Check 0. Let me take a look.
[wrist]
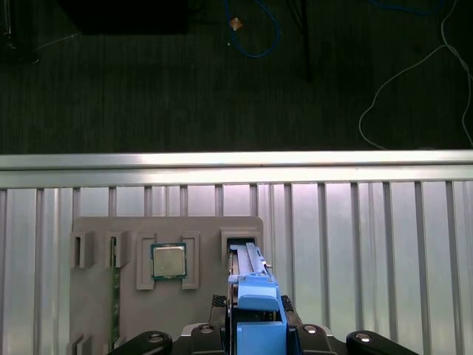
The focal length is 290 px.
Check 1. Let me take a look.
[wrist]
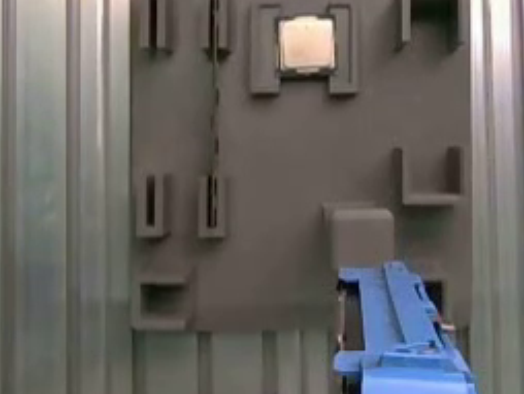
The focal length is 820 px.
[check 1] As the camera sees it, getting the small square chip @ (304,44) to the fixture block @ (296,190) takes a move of 0.5 centimetres left, 8.8 centimetres down and 0.6 centimetres forward.
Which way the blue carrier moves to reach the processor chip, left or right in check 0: left.
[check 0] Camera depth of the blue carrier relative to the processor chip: closer.
